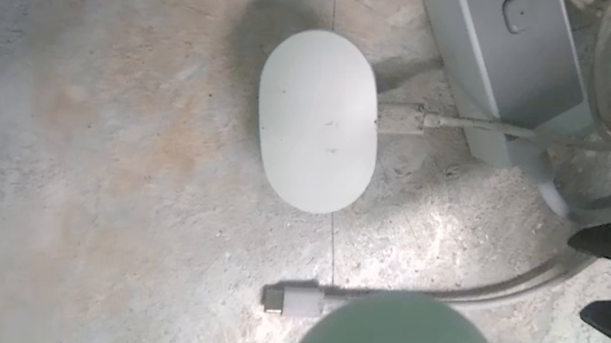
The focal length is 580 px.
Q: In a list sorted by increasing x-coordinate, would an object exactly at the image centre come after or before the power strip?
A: before
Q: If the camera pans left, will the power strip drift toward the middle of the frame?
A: no
